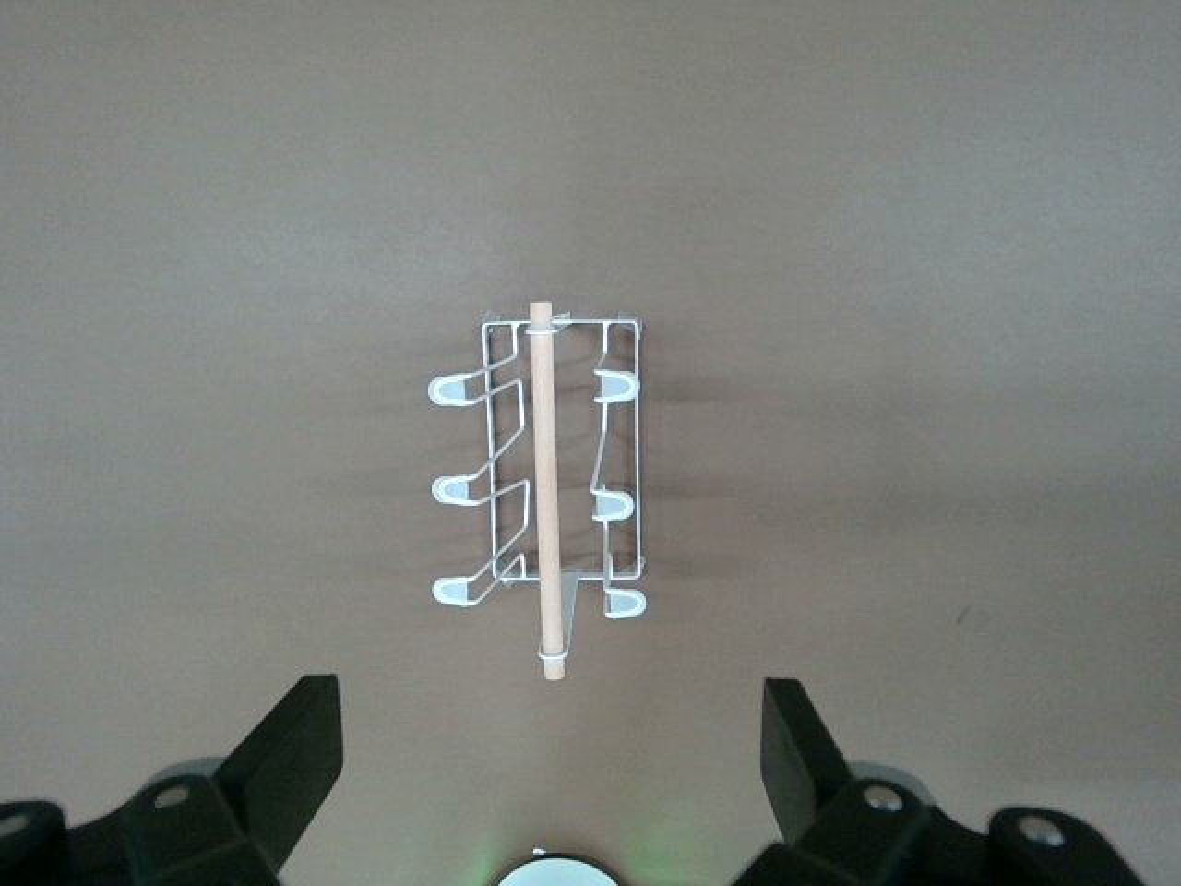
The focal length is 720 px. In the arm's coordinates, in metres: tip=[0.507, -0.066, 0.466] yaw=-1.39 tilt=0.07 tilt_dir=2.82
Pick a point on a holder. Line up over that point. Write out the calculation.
Holder: at (615, 504)
Going straight down, the gripper lands at: (602, 443)
Offset right in the image ~ 0.013 m
Offset up in the image ~ -0.020 m
Image right, in the arm's axes = (cos(yaw), sin(yaw)) = (cos(-1.39), sin(-1.39)) = (0.180, -0.984)
Image up, in the arm's axes = (-sin(yaw), cos(yaw)) = (0.984, 0.180)
Move = offset right * image right + offset up * image up = 0.013 * (0.180, -0.984) + (-0.020) * (0.984, 0.180) = (-0.017, -0.016) m
Target = tip + move = (0.507, -0.066) + (-0.017, -0.016) = (0.490, -0.082) m
Distance to move = sqrt((-0.017)**2 + (-0.016)**2) = 0.023 m
Lined up already (within 0.02 m)? 0.023 >= 0.02, so no
